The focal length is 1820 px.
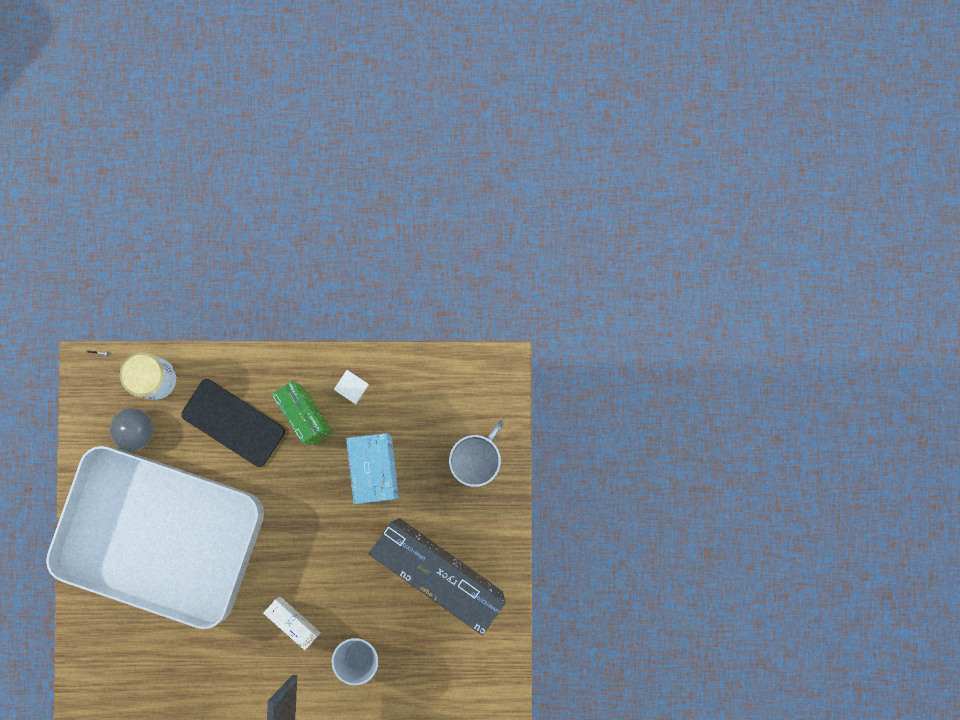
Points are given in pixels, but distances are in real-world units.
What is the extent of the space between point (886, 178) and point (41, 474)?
5.699ft

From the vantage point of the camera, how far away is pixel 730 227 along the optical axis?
139.88 inches

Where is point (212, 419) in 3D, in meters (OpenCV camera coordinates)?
(-0.415, 0.092, 2.829)

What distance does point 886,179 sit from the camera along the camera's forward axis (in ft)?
11.680

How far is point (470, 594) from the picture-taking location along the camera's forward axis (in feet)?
8.354

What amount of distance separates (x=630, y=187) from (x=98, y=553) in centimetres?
131.4

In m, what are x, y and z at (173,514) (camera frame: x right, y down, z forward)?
(-0.474, 0.239, 2.824)

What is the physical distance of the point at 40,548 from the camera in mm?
3508

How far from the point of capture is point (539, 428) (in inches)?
138.81

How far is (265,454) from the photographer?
111.25 inches

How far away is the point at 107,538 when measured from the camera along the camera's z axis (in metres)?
2.822

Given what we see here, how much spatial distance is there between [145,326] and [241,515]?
824 mm

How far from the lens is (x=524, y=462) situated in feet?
9.299

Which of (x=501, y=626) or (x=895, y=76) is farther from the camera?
(x=895, y=76)

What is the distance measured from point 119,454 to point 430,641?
1.845ft

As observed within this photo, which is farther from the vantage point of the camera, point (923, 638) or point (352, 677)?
point (923, 638)

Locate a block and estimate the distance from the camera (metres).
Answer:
(351, 387), 2.818 metres

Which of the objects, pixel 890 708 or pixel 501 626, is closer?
pixel 501 626
